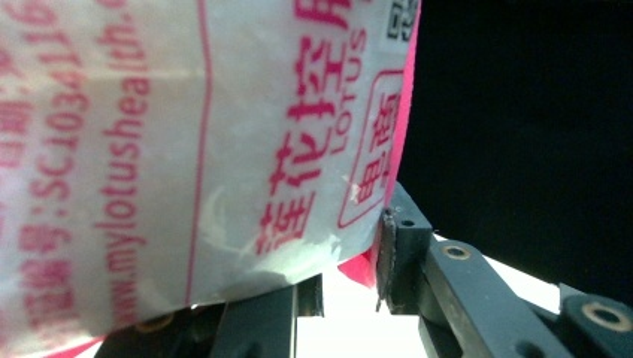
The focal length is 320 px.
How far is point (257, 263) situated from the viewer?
0.197 ft

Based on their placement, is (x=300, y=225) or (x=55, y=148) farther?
(x=300, y=225)

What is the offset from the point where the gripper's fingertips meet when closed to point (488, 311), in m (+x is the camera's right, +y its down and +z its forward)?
(0.020, 0.017, -0.055)

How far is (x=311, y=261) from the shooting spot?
68mm

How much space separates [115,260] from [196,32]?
0.04 meters

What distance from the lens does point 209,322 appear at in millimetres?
63

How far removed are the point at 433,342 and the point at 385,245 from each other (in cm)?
2.3

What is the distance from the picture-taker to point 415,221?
3.12 inches

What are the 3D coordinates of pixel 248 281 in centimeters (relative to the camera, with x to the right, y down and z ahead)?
(-1.3, 1.9, 6.1)

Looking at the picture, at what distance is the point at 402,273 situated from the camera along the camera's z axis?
0.08m

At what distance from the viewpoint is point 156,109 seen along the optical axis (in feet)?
0.14

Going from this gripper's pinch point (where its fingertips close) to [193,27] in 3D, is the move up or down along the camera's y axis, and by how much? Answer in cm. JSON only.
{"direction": "up", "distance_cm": 2.6}

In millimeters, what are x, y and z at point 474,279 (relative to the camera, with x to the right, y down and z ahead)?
(32, 21, 66)

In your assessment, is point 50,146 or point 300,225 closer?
point 50,146

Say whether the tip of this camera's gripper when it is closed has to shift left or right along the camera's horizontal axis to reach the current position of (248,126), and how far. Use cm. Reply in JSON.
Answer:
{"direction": "left", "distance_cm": 2.1}

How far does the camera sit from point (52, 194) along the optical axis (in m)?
0.04

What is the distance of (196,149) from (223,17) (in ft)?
0.06

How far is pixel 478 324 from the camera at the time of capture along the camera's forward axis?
2.15 inches

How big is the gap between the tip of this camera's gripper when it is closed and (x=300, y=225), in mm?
53

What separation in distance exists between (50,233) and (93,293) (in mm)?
12

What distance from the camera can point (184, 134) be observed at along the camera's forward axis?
0.04 m

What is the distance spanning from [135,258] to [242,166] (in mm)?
22

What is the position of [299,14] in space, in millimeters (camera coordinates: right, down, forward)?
(-2, -23, 45)

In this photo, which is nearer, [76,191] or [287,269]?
[76,191]

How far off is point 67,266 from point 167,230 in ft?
0.05
